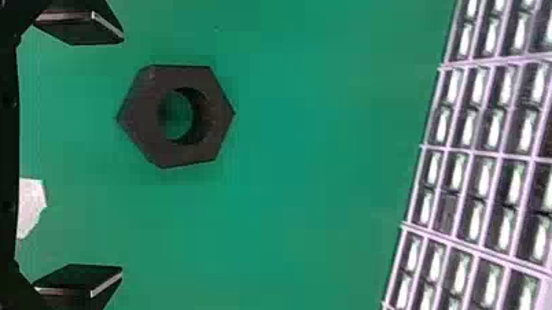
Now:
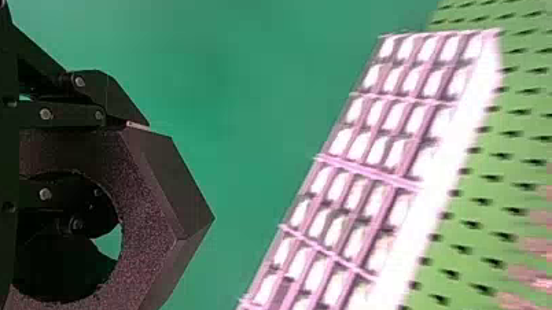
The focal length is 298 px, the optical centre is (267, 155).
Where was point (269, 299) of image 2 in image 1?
[435, 217]
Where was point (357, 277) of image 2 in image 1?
[543, 166]
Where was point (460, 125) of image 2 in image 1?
out of view
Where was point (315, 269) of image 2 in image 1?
[482, 174]
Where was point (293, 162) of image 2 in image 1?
[420, 77]
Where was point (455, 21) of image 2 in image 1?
out of view
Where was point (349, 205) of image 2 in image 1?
[503, 99]
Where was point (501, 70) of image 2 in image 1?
out of view
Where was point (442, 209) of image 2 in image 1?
out of view
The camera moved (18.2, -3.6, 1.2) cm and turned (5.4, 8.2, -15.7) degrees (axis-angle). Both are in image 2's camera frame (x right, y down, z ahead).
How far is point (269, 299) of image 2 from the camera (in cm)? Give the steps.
Same point in image 1: (435, 217)
Lens distortion: small
With the camera's turn undone = (435, 217) rotated by (-5.4, -8.2, 15.7) degrees = (362, 278)
Shift in x = 362 - 269 = 93 px
Pixels from centre = 362 - 267 = 95 px
Depth = (focal length * move right - pixels from centre * move ahead) / shift = (298 * 18.2 - 95 * 1.2) / 93 = (5423.6 - 114) / 93 = 5309.6 / 93 = 57.1 cm
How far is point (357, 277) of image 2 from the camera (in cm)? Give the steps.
Same point in image 1: (543, 166)
Lens distortion: small
With the camera's turn undone = (543, 166) rotated by (-5.4, -8.2, 15.7) degrees = (462, 254)
Shift in x = 462 - 357 = 105 px
Pixels from centre = 462 - 267 = 195 px
Depth = (focal length * move right - pixels from centre * move ahead) / shift = (298 * 18.2 - 195 * 1.2) / 105 = (5423.6 - 234) / 105 = 5189.6 / 105 = 49.4 cm
